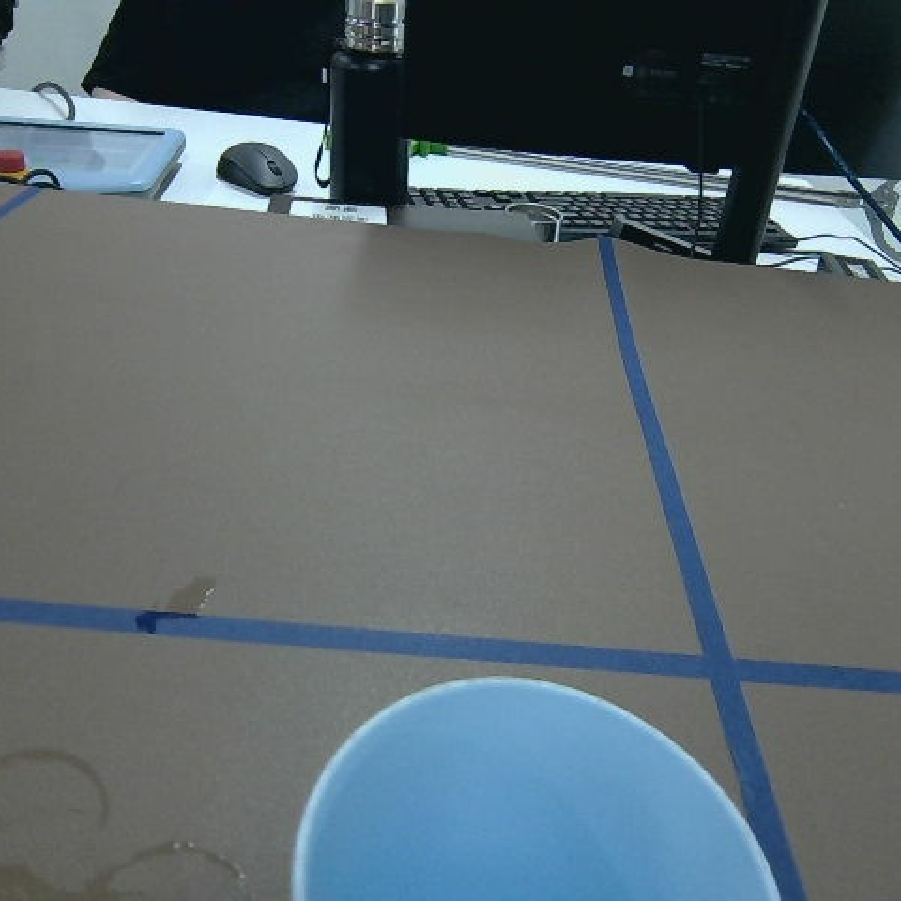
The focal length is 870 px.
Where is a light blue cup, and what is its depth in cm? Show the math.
Position in the image: (488, 789)
Edge pixels: (314, 789), (719, 789)
Span in the image = 719 − 314 = 405 px
Actual span ≈ 7.3 cm
Distance = focal length × actual span ÷ span in the image = 870 × 7.3 ÷ 405 = 15.7 cm
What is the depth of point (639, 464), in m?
0.39
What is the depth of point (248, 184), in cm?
93.8
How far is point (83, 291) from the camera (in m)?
0.48
